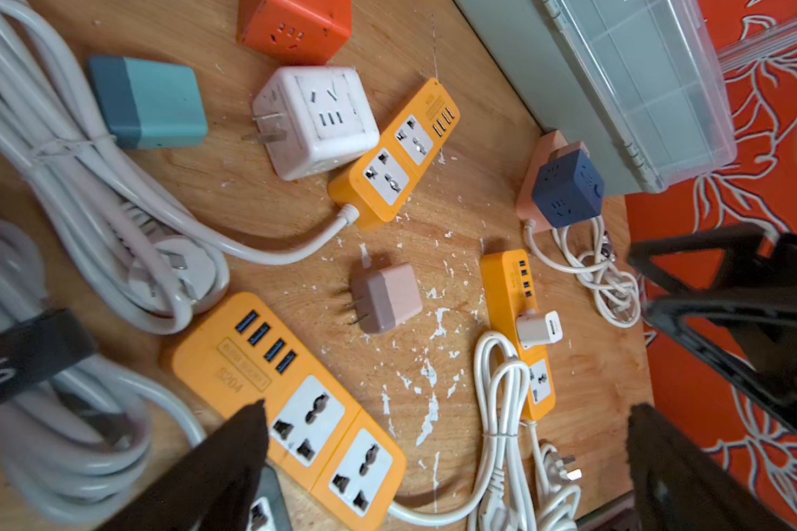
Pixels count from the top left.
the white charger side-to-side offset relative to the gripper (cm; positive means right) = +9.2
the blue cube socket forward distance from tips along the tool axis (cm) = 31.5
tool tip to the white charger along axis (cm) = 20.2
